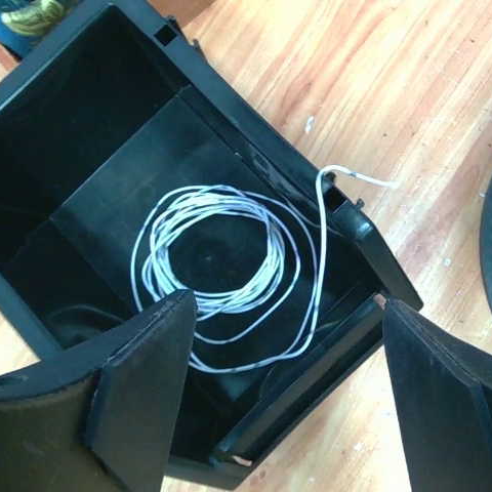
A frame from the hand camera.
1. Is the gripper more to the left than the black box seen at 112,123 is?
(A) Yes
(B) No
(B) No
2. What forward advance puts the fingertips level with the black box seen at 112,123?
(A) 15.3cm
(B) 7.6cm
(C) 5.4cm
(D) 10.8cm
(D) 10.8cm
